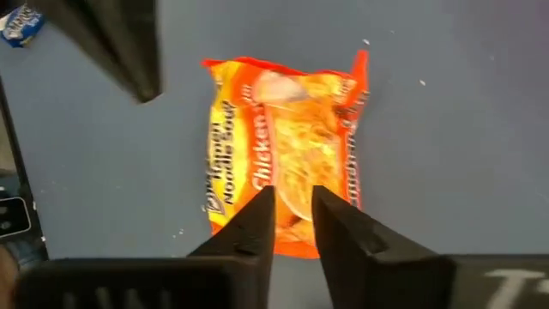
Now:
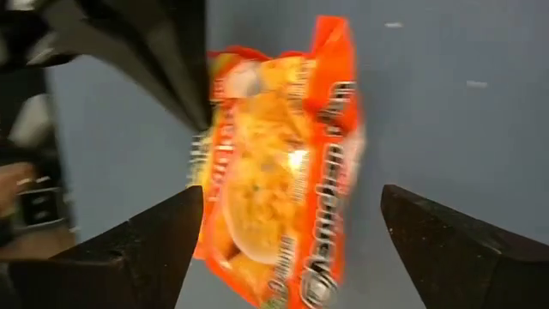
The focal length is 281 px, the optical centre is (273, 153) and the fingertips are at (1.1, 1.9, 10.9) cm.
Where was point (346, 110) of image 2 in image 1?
[359, 109]
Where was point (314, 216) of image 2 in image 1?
[346, 184]
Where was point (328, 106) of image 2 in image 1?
[350, 107]
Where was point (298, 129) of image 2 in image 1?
[329, 125]
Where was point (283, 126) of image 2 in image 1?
[318, 124]
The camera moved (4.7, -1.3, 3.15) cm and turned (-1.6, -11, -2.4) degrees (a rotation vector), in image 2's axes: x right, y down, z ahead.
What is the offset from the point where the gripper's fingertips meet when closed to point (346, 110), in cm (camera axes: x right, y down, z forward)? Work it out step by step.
Match in image 1: (359, 109)
Lens distortion: small
Without the rotation = (359, 109) rotated by (1.6, 11, 2.4) degrees = (425, 102)
Disparity in x = 425 - 346 = 79 px
Pixels from centre = 425 - 273 = 152 px
Depth = (focal length × move right - pixels from centre × move ahead) / disparity = (281 × 4.7 - 152 × 3.15) / 79 = (1320.7 - 478.8) / 79 = 841.9 / 79 = 10.7 cm
Right of the camera = (x - centre x) × depth / focal length = (346 - 273) × 10.7 / 281 = 2.8 cm
Down from the camera = (y - centre y) × depth / focal length = (110 - 153) × 10.7 / 281 = -1.6 cm
Offset = (right, down, depth) - fingertips = (2.8, -1.6, 10.7) - (1.1, 1.9, 10.9) = (1.7, -3.5, -0.2) cm
If I closed now, would that point be between the fingertips? no
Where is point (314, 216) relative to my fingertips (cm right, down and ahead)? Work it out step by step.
Match in image 1: (346, 184)
Lens distortion: small
Without the rotation = (346, 184) rotated by (1.6, 11, 2.4) degrees = (406, 182)
Disparity in x = 406 - 314 = 92 px
Pixels from centre = 406 - 273 = 133 px
Depth = (focal length × move right - pixels from centre × move ahead) / disparity = (281 × 4.7 - 133 × 3.15) / 92 = (1320.7 - 418.95) / 92 = 901.75 / 92 = 9.8 cm
Right of the camera = (x - centre x) × depth / focal length = (314 - 273) × 9.8 / 281 = 1.4 cm
Down from the camera = (y - centre y) × depth / focal length = (216 - 153) × 9.8 / 281 = 2.2 cm
Offset = (right, down, depth) - fingertips = (1.4, 2.2, 9.8) - (1.1, 1.9, 10.9) = (0.3, 0.3, -1.1) cm
If I closed now, would that point be between the fingertips? yes
